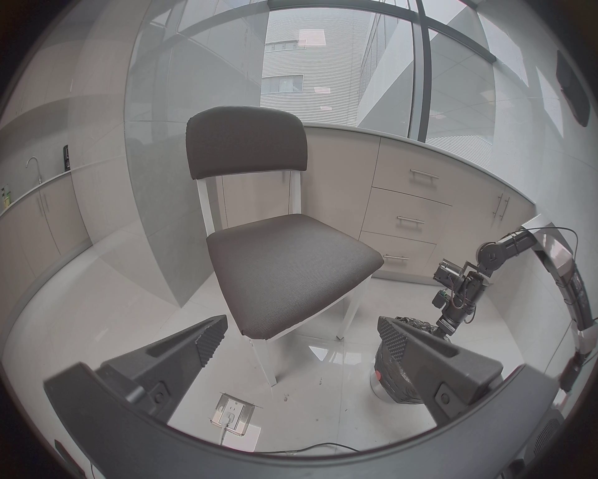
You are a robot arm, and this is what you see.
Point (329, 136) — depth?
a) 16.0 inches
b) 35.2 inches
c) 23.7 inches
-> c
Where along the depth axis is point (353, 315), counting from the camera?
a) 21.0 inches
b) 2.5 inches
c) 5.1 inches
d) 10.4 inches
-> a
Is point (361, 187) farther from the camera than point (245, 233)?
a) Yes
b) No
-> a
